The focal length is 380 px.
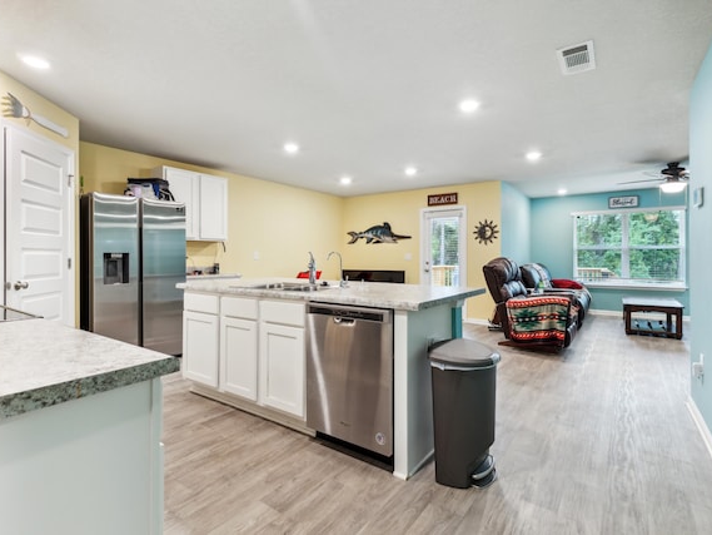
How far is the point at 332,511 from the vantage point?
5.65 ft

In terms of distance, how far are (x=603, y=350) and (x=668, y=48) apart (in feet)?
11.3

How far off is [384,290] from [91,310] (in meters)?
3.04

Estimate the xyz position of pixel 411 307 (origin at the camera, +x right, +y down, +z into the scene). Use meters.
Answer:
(0.28, 0.20, 1.92)

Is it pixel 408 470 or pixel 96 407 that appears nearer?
pixel 96 407

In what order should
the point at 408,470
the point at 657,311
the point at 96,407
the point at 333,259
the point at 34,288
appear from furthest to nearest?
the point at 333,259
the point at 657,311
the point at 34,288
the point at 408,470
the point at 96,407

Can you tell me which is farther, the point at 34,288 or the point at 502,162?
the point at 502,162

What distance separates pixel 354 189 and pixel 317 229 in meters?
1.07

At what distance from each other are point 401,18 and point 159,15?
132cm

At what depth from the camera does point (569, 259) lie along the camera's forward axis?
769 centimetres

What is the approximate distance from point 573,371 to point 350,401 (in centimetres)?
271

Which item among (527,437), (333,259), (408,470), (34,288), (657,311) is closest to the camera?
(408,470)

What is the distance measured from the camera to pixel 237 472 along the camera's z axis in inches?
80.2

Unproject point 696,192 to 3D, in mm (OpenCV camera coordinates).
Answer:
(2285, -504, 2479)

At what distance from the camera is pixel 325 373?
227 centimetres

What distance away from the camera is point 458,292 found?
7.96 feet

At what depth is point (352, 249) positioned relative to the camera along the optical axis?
7957mm

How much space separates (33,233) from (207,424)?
6.84ft

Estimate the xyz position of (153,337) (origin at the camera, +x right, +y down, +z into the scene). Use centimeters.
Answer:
(-222, 77, 419)

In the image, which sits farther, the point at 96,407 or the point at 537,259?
the point at 537,259

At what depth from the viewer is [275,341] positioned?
2.55 m

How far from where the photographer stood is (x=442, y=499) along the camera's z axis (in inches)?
71.0

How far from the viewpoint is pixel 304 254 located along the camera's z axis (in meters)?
7.12
